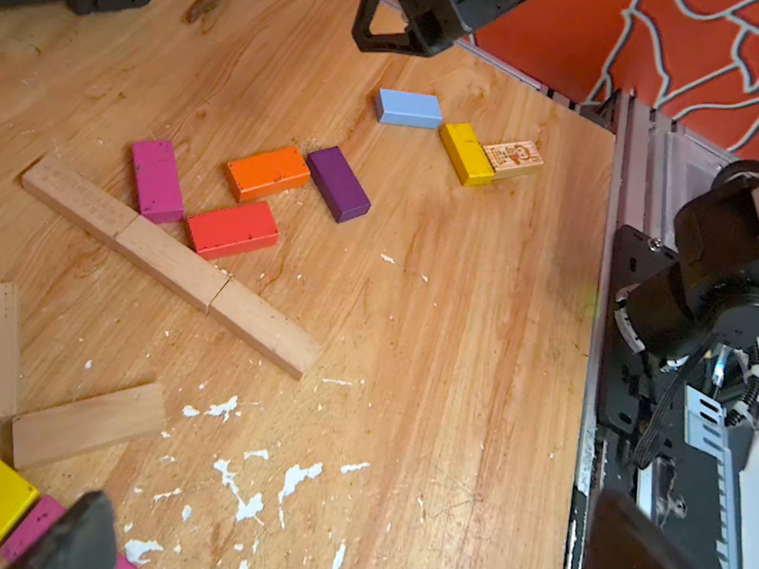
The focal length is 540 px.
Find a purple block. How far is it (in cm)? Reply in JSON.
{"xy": [335, 178], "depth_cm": 44.4}
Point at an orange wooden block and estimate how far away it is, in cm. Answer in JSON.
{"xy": [265, 175], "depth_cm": 42.6}
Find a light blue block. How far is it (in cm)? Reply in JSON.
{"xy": [399, 108], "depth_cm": 51.3}
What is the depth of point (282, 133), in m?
0.471
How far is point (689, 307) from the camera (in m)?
0.400
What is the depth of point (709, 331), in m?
0.395
